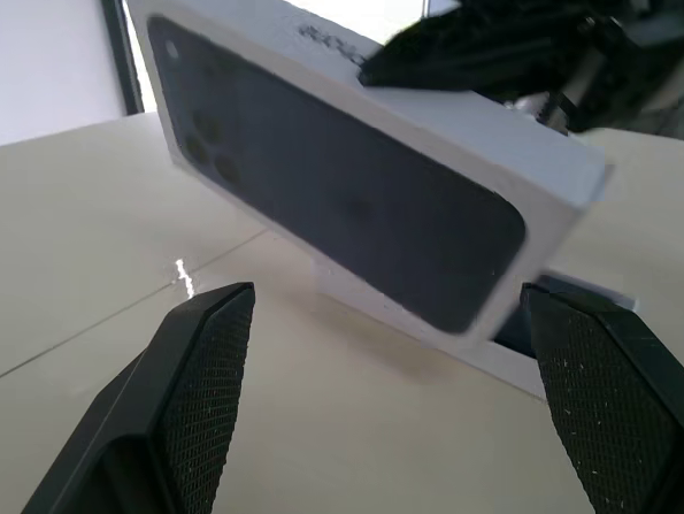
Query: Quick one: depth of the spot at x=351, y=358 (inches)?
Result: Its depth is about 9.4 in.
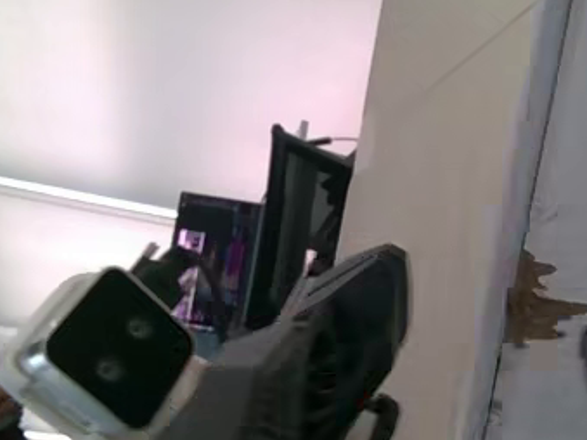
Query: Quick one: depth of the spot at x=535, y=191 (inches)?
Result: Its depth is about 5.7 in.
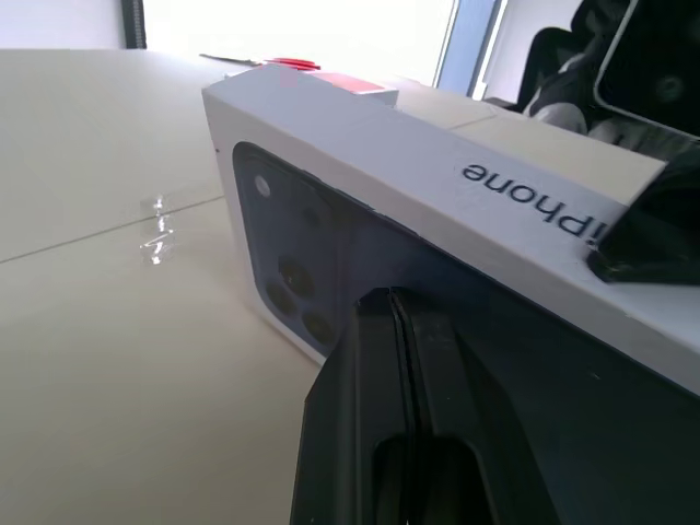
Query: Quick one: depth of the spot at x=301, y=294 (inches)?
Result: Its depth is about 5.5 in.
